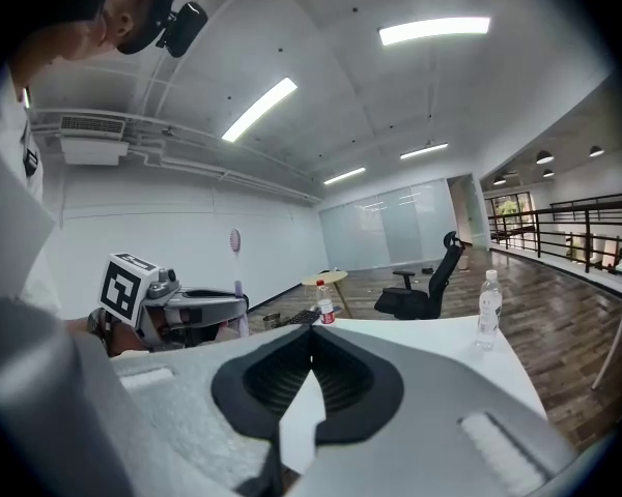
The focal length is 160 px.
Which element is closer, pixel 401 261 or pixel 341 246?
pixel 401 261

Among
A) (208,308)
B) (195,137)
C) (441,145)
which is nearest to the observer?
(208,308)

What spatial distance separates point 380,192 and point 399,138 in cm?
163.6

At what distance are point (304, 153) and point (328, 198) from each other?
6.062 feet

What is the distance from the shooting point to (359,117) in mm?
2701

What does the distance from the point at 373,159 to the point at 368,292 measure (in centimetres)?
402.4

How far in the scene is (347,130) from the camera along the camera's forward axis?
3.15m

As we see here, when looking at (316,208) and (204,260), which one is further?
(316,208)

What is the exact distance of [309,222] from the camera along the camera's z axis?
518.1 cm

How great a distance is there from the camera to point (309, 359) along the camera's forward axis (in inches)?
3.81

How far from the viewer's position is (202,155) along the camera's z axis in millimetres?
2320

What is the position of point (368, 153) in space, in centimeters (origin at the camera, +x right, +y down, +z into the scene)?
(168.9, -281.1, 406.2)

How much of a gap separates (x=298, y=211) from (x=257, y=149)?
2.14m

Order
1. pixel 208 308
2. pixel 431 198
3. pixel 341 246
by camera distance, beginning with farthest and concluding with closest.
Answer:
pixel 341 246 > pixel 431 198 > pixel 208 308

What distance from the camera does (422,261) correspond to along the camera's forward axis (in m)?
4.00

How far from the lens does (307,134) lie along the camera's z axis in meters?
3.08

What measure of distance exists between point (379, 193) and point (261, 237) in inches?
144.26

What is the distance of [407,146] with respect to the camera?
3697mm

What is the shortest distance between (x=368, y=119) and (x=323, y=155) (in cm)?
162.8

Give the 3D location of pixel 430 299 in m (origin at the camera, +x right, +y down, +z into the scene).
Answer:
(0.990, 0.423, 1.069)

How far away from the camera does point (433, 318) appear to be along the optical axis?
1.04m

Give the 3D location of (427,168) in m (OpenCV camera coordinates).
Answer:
(3.336, -2.325, 3.585)

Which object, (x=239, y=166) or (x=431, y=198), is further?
(x=431, y=198)
